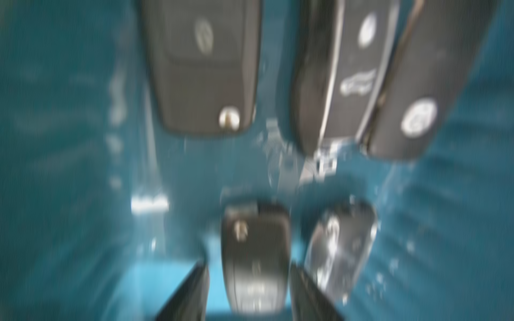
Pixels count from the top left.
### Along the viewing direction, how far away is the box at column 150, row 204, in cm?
8.1

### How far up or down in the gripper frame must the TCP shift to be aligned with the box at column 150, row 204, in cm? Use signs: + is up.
3.8

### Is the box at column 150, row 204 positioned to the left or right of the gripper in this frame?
left

